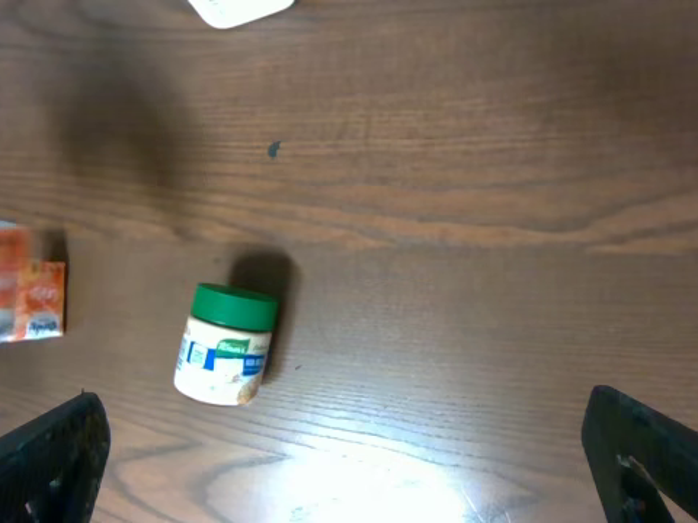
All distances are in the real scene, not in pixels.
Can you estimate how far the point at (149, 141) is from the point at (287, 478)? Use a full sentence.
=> The distance of the point at (287, 478) from the point at (149, 141) is about 33.5 centimetres.
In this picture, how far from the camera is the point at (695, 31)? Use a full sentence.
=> From the viewpoint of this photo, the point at (695, 31) is 33.8 centimetres away.
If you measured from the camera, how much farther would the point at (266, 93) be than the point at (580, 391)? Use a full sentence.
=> The distance from the camera to the point at (266, 93) exceeds that to the point at (580, 391) by 8.0 centimetres.
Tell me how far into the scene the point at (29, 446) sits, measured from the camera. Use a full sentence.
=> Looking through the camera, the point at (29, 446) is about 7.3 centimetres away.
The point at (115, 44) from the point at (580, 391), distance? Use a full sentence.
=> Taking depth into account, the point at (115, 44) and the point at (580, 391) are 52.7 centimetres apart.
